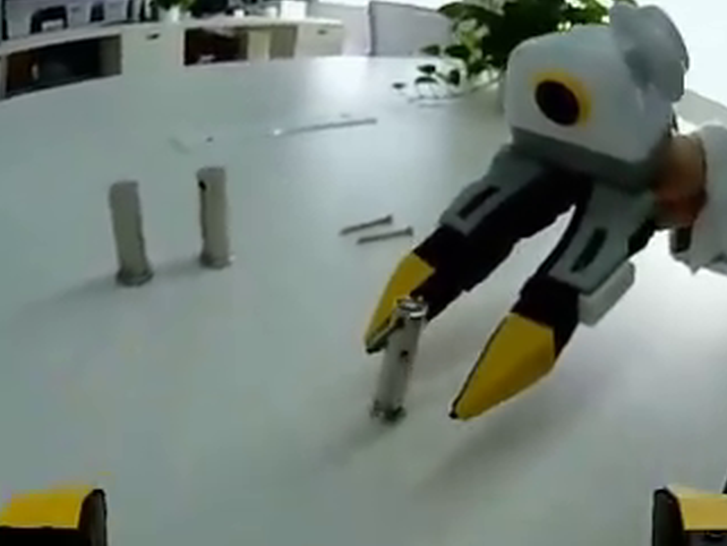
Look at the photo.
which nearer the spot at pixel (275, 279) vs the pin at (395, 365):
pin at (395, 365)
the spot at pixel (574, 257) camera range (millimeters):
193
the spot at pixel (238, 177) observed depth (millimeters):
450
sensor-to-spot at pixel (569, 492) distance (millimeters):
190
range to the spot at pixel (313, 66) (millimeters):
1091
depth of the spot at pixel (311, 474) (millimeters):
191
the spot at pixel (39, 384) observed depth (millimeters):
206
